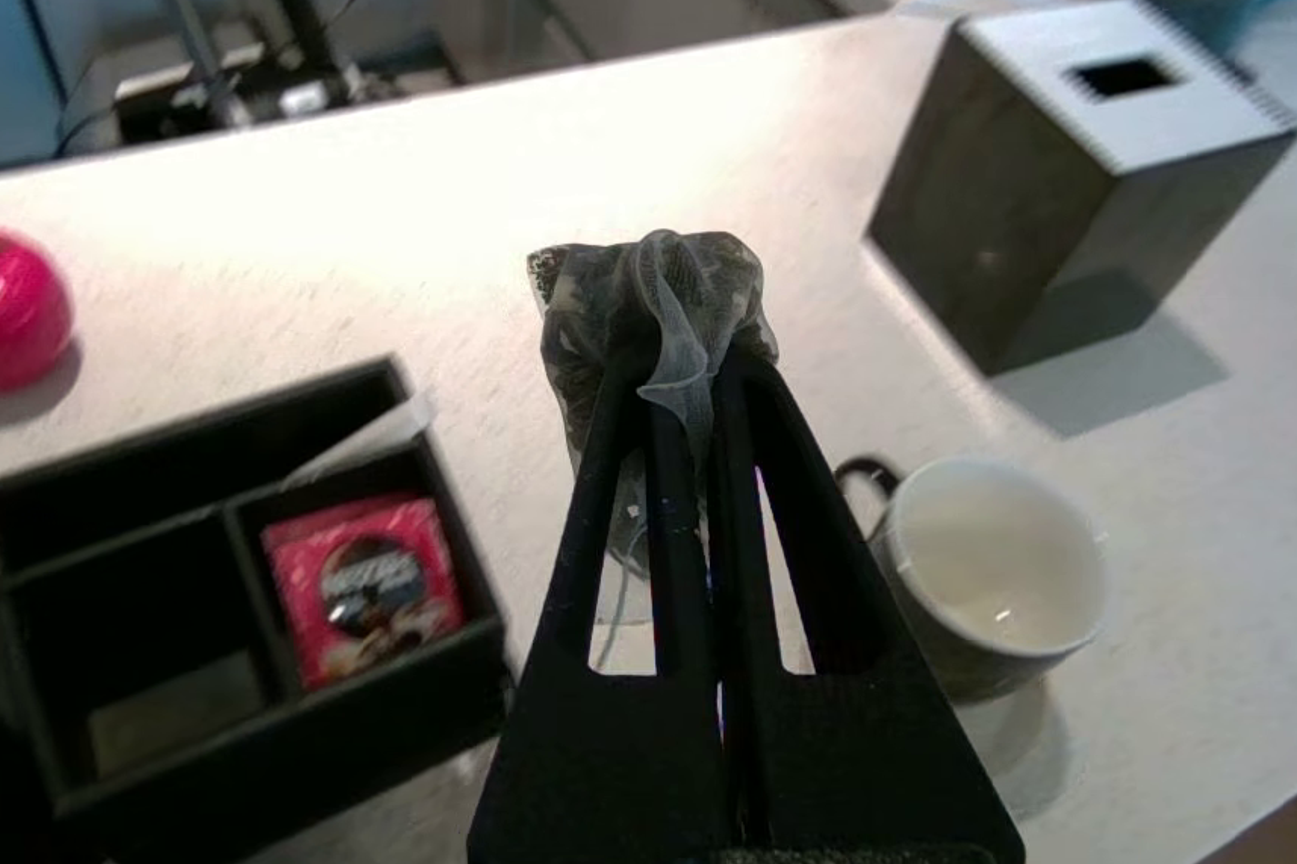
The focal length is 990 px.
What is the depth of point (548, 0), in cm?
140.4
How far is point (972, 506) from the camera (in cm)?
42.1
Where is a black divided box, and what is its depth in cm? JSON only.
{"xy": [199, 755], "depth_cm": 34.0}
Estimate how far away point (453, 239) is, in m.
0.585
